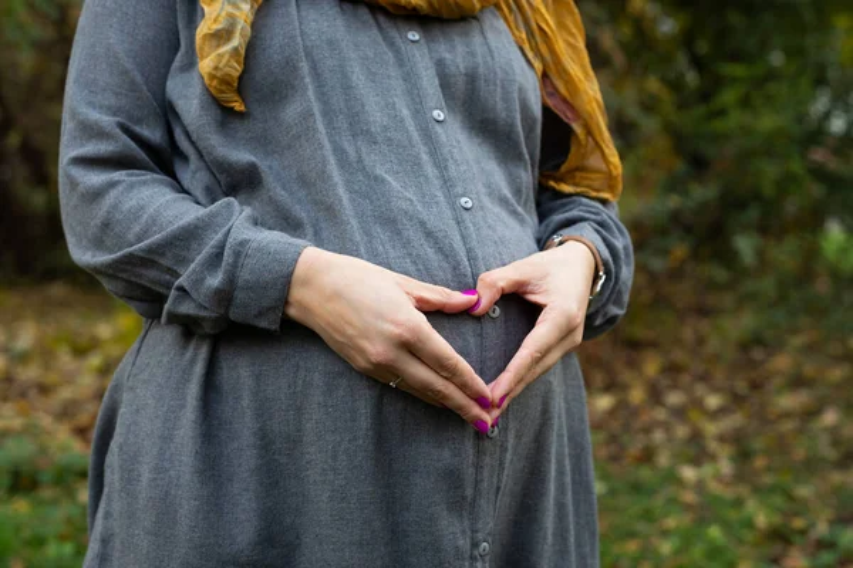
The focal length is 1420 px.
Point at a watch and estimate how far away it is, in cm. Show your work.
Location: (592, 249)
Edges: (558, 233), (603, 286)
Apparent size = sqrt((603 - 558)^2 + (286 - 233)^2) = 70 px
Real size: about 6.0 cm
Distance = focal length * real size / apparent size = 1420 * 6.0 / 70 = 121.7 cm
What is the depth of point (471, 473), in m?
1.107
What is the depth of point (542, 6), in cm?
128.1
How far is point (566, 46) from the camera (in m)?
1.305
